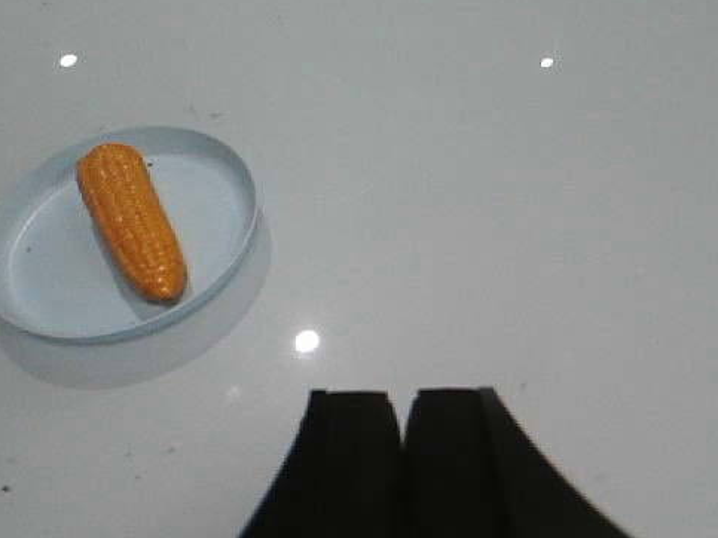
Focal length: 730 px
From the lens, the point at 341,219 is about 50 centimeters away.
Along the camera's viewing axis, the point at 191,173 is 55 centimeters out.
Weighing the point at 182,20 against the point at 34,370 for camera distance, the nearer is the point at 34,370.
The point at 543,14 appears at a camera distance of 63 centimeters.
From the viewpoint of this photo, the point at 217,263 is 49 centimeters away.
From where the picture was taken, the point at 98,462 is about 41 centimeters away.
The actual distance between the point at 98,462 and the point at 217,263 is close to 14 centimeters.
